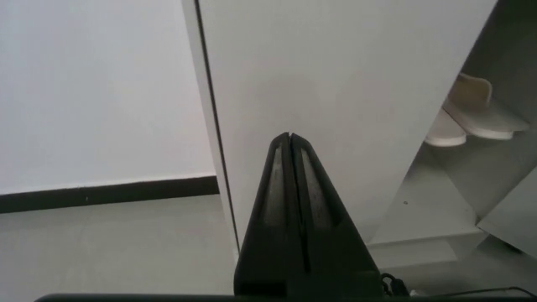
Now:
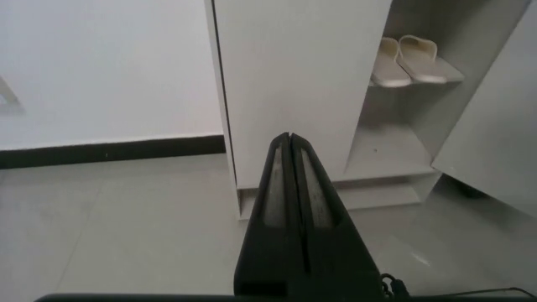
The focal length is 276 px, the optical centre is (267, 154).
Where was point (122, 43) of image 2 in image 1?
[96, 78]
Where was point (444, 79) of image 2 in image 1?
[509, 134]
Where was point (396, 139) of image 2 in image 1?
[430, 188]
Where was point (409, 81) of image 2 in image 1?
[464, 139]
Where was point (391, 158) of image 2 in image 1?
[426, 214]
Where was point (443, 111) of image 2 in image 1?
[495, 163]
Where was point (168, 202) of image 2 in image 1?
[157, 260]
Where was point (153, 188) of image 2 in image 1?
[139, 241]
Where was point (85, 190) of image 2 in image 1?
[59, 243]
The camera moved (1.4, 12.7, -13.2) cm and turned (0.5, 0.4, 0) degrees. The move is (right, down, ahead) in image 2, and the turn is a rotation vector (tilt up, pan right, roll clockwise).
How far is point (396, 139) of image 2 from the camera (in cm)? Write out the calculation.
Match in image 1: (430, 188)
Lens distortion: small
Without the rotation = (430, 188) rotated by (-0.5, -0.4, 0) degrees = (428, 190)
Parallax in y = 190 - 139 = 51 px
Pixels from centre = 190 - 154 = 36 px
Depth = (focal length × move down - pixels from centre × move ahead) / parallax = (276 × 12.7 - 36 × (-13.2)) / 51 = (3505.2 - (-475.2)) / 51 = 3980.4 / 51 = 78.0 cm
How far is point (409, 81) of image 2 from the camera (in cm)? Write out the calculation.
Match in image 1: (464, 139)
Lens distortion: small
Without the rotation = (464, 139) rotated by (-0.5, -0.4, 0) degrees = (461, 141)
Parallax in y = 141 - 81 = 60 px
Pixels from centre = 141 - 154 = -13 px
Depth = (focal length × move down - pixels from centre × move ahead) / parallax = (276 × 12.7 - (-13) × (-13.2)) / 60 = (3505.2 - 171.6) / 60 = 3333.6 / 60 = 55.6 cm
